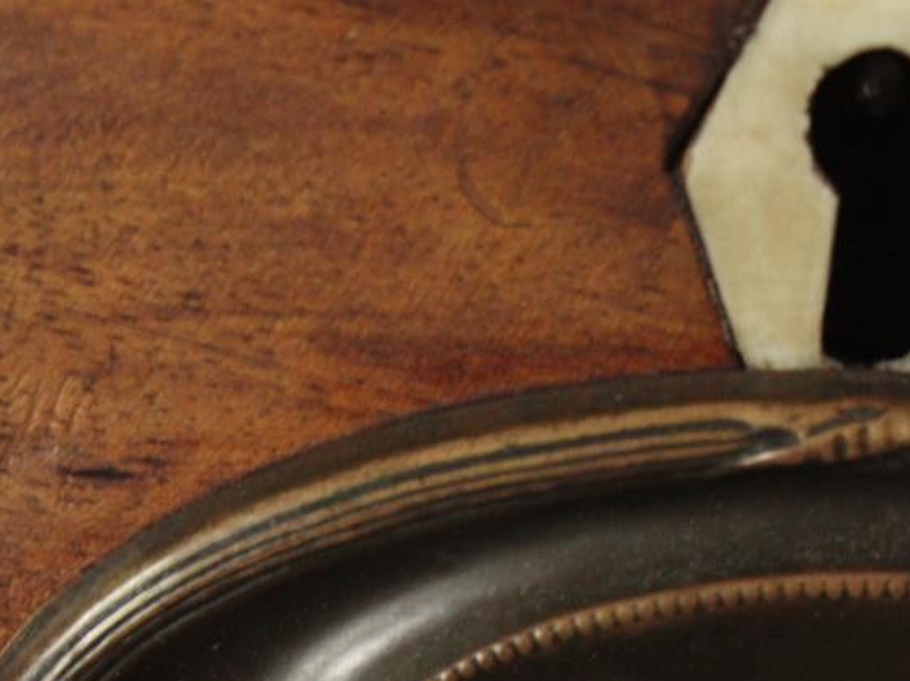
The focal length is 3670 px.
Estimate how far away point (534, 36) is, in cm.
17.9
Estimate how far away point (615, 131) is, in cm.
18.1
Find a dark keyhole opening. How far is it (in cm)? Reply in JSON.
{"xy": [878, 204], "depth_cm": 18.5}
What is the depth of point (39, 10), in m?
0.179
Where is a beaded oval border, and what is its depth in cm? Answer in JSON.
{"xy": [878, 592], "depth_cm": 18.7}
